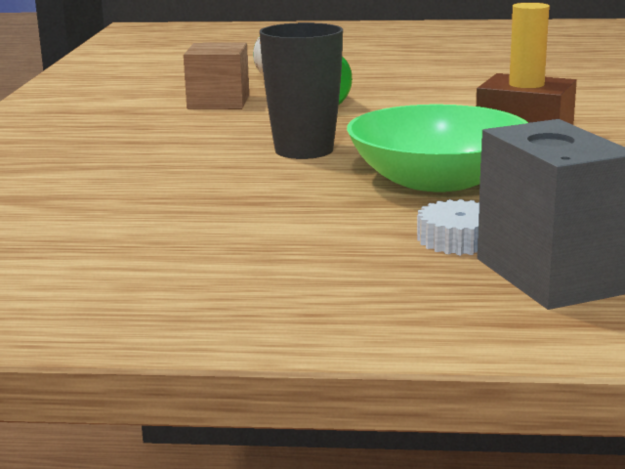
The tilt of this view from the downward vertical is 69°.
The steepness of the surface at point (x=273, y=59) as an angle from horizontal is 86°.
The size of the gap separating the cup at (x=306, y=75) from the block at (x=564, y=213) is 21 cm.
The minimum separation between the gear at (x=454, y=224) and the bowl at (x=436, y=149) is 3 cm.
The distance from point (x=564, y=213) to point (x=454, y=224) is 10 cm.
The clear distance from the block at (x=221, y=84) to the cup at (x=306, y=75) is 11 cm.
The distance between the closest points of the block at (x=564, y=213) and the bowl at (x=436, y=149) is 7 cm.
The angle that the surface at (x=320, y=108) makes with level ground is 84°.
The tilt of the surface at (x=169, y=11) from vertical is 0°.
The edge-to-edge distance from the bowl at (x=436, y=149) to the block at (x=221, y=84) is 19 cm.
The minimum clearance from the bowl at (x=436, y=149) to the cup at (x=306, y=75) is 3 cm.
